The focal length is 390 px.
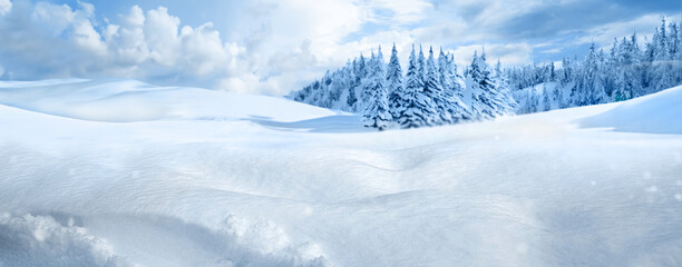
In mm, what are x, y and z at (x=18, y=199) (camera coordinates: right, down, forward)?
(-4330, 890, 5250)

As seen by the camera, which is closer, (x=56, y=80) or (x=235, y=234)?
(x=235, y=234)

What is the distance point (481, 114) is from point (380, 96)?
12131mm

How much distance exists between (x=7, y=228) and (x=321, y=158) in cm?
463

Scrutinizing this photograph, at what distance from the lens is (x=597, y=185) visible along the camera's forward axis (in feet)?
18.1

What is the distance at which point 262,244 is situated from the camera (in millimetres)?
4148

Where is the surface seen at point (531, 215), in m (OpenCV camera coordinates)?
(2.35, 1.01, 4.84)

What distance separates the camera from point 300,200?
5.27m

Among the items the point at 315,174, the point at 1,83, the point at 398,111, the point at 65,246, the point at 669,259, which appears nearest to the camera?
the point at 669,259

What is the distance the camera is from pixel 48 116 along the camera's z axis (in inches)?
460

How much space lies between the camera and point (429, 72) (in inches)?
1388

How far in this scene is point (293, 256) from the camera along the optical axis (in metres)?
3.96

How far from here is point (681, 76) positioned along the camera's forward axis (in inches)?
3118

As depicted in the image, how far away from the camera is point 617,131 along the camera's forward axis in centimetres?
1301

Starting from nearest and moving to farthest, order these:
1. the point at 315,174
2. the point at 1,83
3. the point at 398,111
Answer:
the point at 315,174 < the point at 398,111 < the point at 1,83

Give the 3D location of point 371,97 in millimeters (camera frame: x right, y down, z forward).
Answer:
(2809, -3319, 35844)

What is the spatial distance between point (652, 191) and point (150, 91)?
4721 centimetres

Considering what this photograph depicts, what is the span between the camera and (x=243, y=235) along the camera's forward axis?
4.30 meters

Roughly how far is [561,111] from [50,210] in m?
27.8

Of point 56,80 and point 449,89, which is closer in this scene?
point 449,89

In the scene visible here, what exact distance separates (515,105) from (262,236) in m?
46.7

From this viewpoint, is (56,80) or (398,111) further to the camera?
(56,80)

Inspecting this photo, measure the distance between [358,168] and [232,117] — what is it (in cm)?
3069
